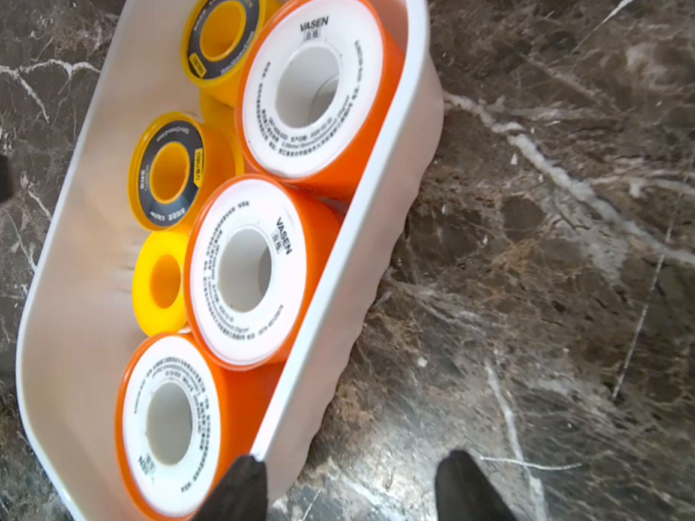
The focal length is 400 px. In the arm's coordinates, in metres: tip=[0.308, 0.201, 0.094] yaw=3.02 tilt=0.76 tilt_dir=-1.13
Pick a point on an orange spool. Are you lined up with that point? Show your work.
Orange spool: pixel (190, 407)
Going straight down, the gripper lands at: (444, 404)
Error right in the image ≈ -0.099 m
Error up in the image ≈ -0.003 m
Image right, in the arm's axes = (cos(yaw), sin(yaw)) = (cos(3.02), sin(3.02)) = (-0.993, 0.121)
Image up, in the arm's axes = (-sin(yaw), cos(yaw)) = (-0.121, -0.993)
Move = error right × image right + error up × image up = -0.099 × (-0.993, 0.121) + (-0.003) × (-0.121, -0.993) = (0.099, -0.009) m
New position = tip + move = (0.308, 0.201) + (0.099, -0.009) = (0.407, 0.192) m
Length of the move = √(0.099² + (-0.009)²) = 0.099 m
Lined up (within 0.02 m)? 0.099 ≥ 0.02, so no
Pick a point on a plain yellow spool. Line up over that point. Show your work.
Plain yellow spool: pixel (158, 277)
Going straight down, the gripper lands at: (444, 404)
Error right in the image ≈ -0.156 m
Error up in the image ≈ 0.053 m
Image right, in the arm's axes = (cos(yaw), sin(yaw)) = (cos(3.02), sin(3.02)) = (-0.993, 0.121)
Image up, in the arm's axes = (-sin(yaw), cos(yaw)) = (-0.121, -0.993)
Move = error right × image right + error up × image up = -0.156 × (-0.993, 0.121) + 0.053 × (-0.121, -0.993) = (0.148, -0.072) m
New position = tip + move = (0.308, 0.201) + (0.148, -0.072) = (0.456, 0.129) m
Length of the move = √(0.148² + (-0.072)²) = 0.165 m
Lined up to begin with (within 0.02 m)? 0.165 ≥ 0.02, so no
